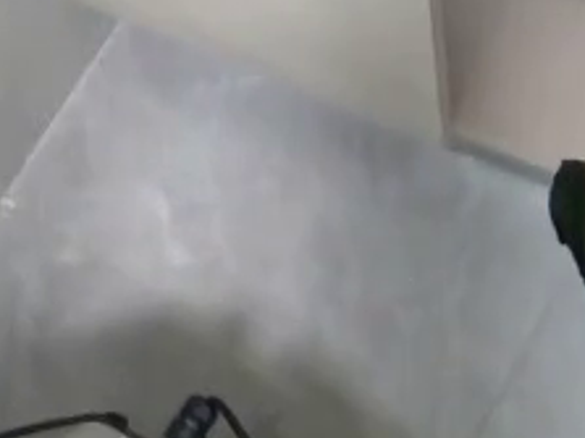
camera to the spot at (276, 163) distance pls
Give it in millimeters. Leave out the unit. 895
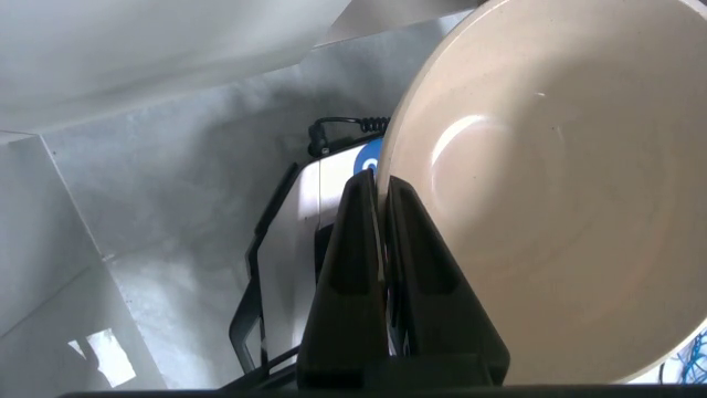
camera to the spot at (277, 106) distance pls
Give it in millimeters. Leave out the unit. 710
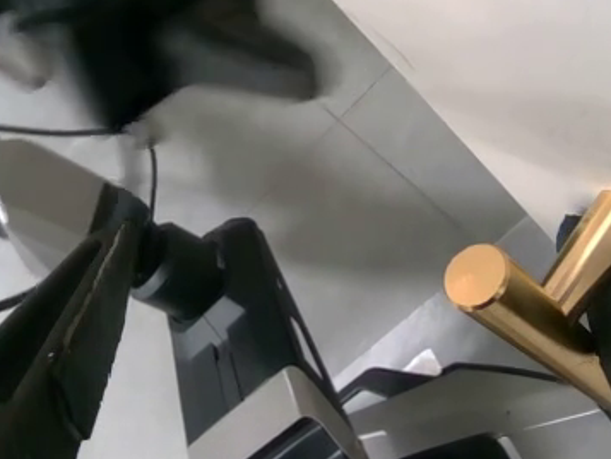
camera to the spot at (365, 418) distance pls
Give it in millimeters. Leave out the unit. 667
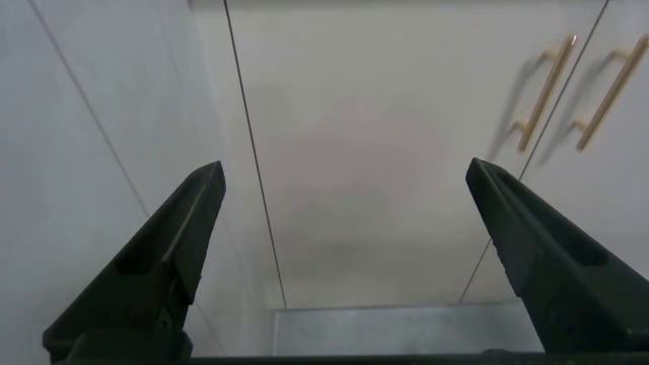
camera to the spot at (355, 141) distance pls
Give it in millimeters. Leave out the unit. 446
